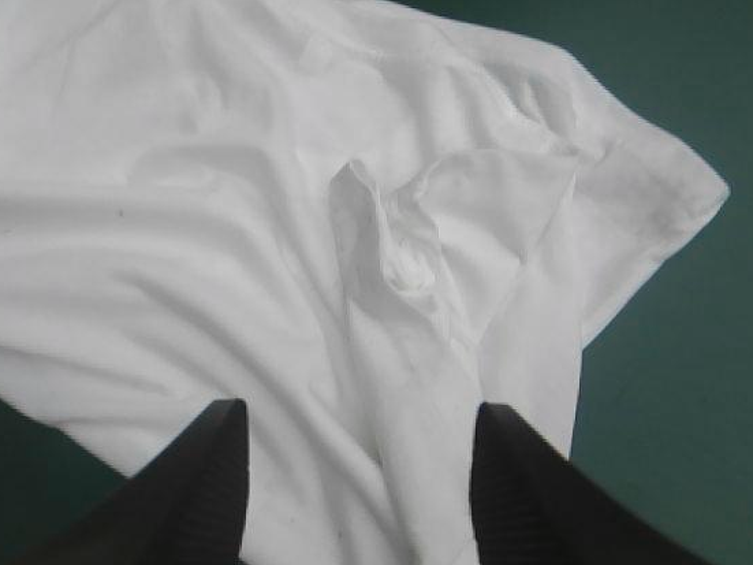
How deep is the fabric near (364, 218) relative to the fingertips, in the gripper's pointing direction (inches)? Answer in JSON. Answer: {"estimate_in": 8.8}
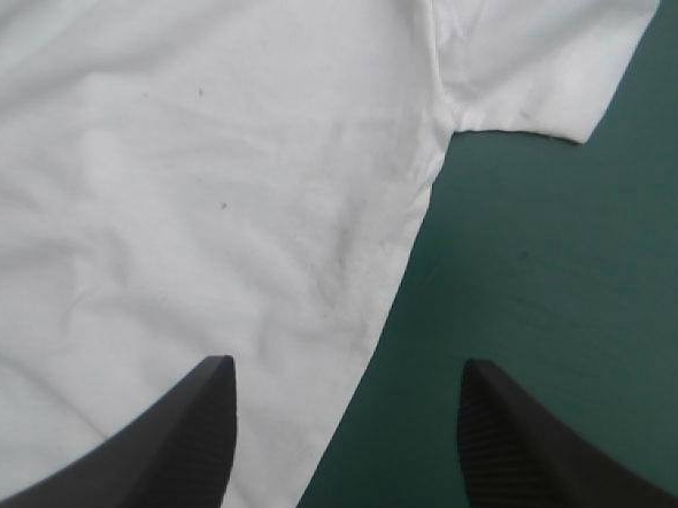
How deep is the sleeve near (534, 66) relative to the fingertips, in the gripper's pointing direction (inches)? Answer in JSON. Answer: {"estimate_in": 6.2}
